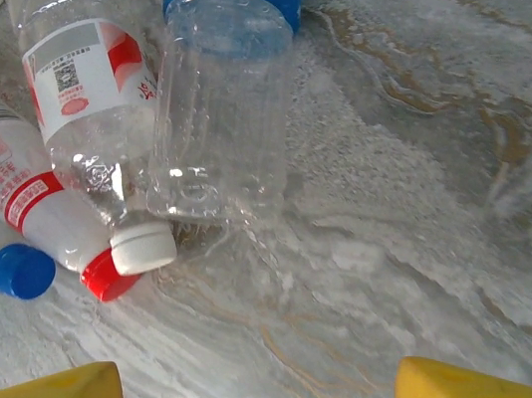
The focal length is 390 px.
- If a scanner swept across the photo starting from its right edge, which would it reach first, the red cap at (101, 277) or the blue cap at (21, 272)?
A: the red cap B: the blue cap
- A
- Reading the image from its left edge, does the white cap at (143, 247) come later than the blue cap at (21, 272)?
A: yes B: no
- A
